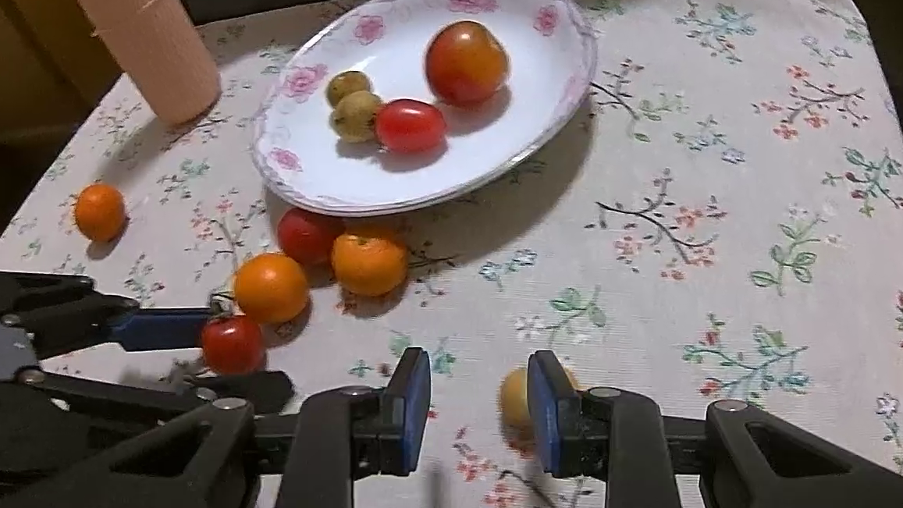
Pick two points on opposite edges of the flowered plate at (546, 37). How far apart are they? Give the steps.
True size ≈ 17.7 cm
Opposite edges: (257, 166), (587, 22)
Size in the image = √((587 − 257)² + (166 − 22)²) = 360 px
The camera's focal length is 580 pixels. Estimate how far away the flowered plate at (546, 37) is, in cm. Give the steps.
Depth = focal length × true size / size in the image = 580 × 17.7 / 360 = 28.5 cm
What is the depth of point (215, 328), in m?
0.226
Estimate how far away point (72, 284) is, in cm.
20.5
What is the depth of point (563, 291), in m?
0.226
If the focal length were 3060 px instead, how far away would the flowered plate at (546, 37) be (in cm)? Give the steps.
Depth = focal length × true size / size in the image = 3060 × 17.7 / 360 = 150.4 cm
